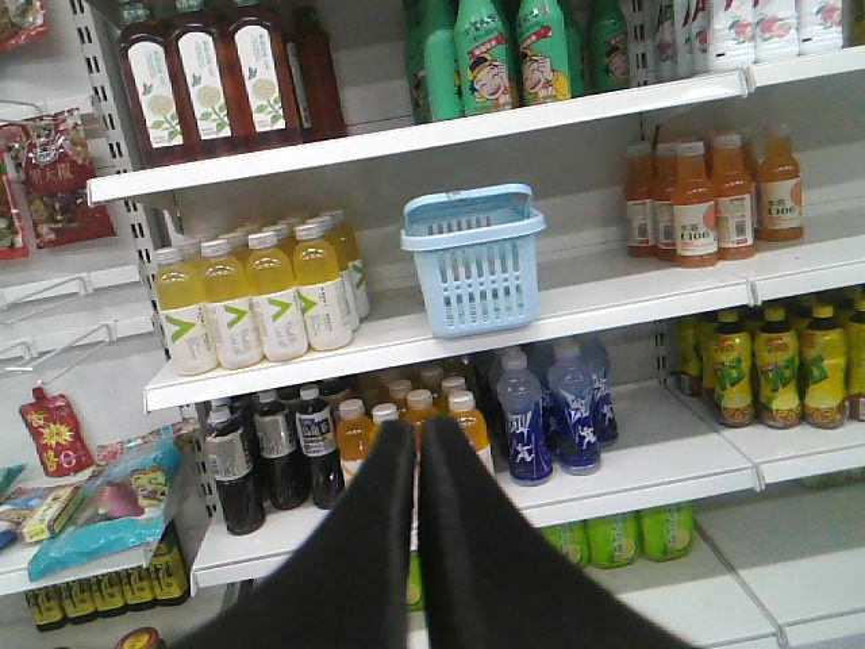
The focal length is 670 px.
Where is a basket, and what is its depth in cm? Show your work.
Location: (477, 271)
Edge pixels: (417, 270), (537, 252)
Size in pixels = √((537 − 417)² + (270 − 252)²) = 121 px
Physical size ≈ 16.5 cm
Distance from the camera = focal length × physical size ÷ size in pixels = 670 × 16.5 ÷ 121 = 91.4 cm
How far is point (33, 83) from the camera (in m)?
1.165
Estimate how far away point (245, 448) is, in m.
1.078
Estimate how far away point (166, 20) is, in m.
0.906
